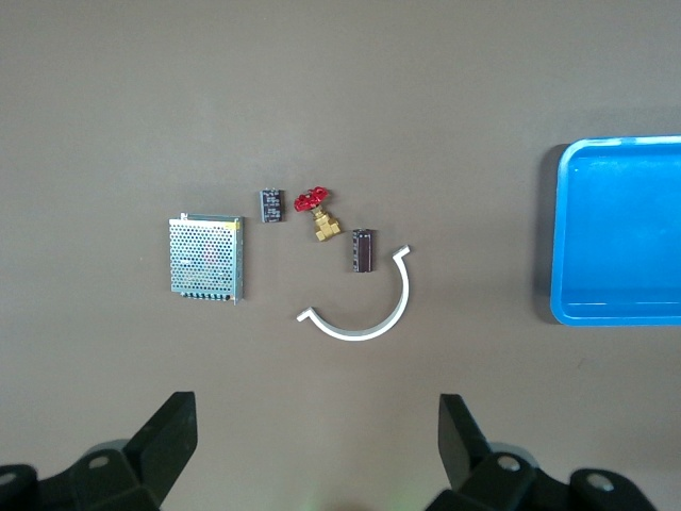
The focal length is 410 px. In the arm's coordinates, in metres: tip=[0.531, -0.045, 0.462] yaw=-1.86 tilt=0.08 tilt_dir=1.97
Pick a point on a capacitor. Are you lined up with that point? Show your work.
Capacitor: at (363, 236)
Spot straight below the gripper: (355, 261)
Offset right in the image ~ 0.012 m
Offset up in the image ~ 0.036 m
Image right, in the arm's axes = (cos(yaw), sin(yaw)) = (cos(-1.86), sin(-1.86)) = (-0.285, -0.958)
Image up, in the arm's axes = (-sin(yaw), cos(yaw)) = (0.958, -0.285)
Move = offset right * image right + offset up * image up = 0.012 * (-0.285, -0.958) + 0.036 * (0.958, -0.285) = (0.031, -0.022) m
New position = tip + move = (0.531, -0.045) + (0.031, -0.022) = (0.562, -0.067) m
Length of the move = sqrt(0.031**2 + (-0.022)**2) = 0.038 m
Lined up (within 0.02 m)? 0.038 >= 0.02, so no
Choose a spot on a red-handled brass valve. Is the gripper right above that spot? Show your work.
Red-handled brass valve: at (327, 228)
Spot straight below the gripper: (355, 261)
Offset right in the image ~ -0.041 m
Offset up in the image ~ 0.048 m
Image right, in the arm's axes = (cos(yaw), sin(yaw)) = (cos(-1.86), sin(-1.86)) = (-0.285, -0.958)
Image up, in the arm's axes = (-sin(yaw), cos(yaw)) = (0.958, -0.285)
Move = offset right * image right + offset up * image up = -0.041 * (-0.285, -0.958) + 0.048 * (0.958, -0.285) = (0.058, 0.026) m
New position = tip + move = (0.531, -0.045) + (0.058, 0.026) = (0.589, -0.019) m
Length of the move = sqrt(0.058**2 + 0.026**2) = 0.064 m
Lined up (within 0.02 m)? 0.064 >= 0.02, so no
